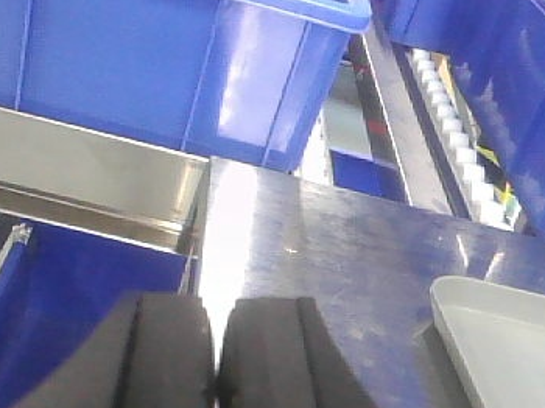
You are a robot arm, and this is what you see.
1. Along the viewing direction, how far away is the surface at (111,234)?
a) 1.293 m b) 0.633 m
b)
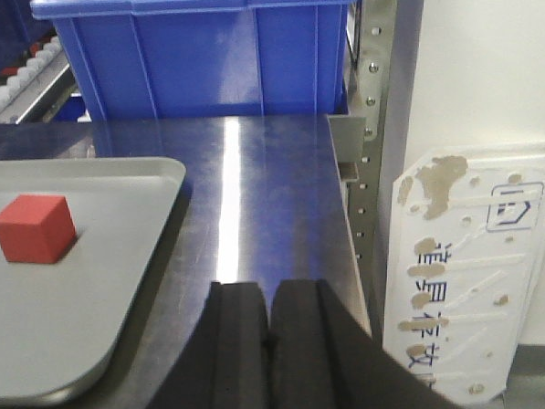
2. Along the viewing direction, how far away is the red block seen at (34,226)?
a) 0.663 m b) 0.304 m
b)
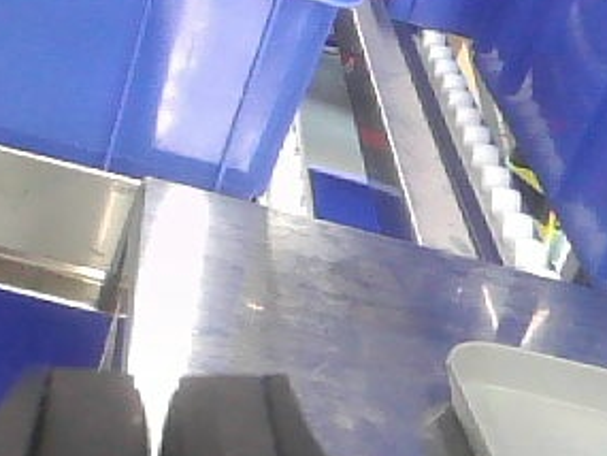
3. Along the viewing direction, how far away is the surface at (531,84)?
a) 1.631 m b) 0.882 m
b)
